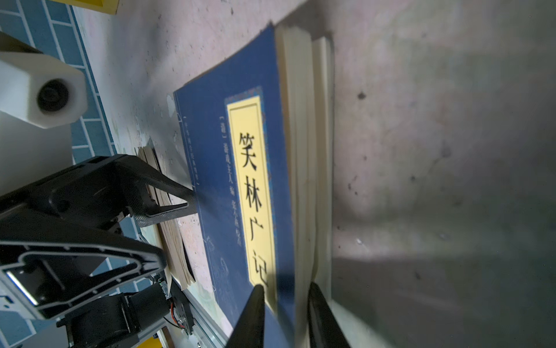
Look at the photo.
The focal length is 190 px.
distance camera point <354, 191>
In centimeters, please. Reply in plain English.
The camera is separated from point <354, 191> by 7 cm.
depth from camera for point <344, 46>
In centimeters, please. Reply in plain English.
The distance between the lens and point <344, 46> is 7 cm.
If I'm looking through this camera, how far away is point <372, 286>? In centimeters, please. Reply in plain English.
The range from the camera to point <372, 286> is 8 cm.
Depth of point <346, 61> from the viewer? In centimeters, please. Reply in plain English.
The camera sees point <346, 61> at a depth of 7 cm.
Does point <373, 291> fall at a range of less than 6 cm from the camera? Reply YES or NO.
NO
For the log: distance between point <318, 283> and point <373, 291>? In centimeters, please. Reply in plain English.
The segment joining point <318, 283> and point <373, 291> has a length of 2 cm.
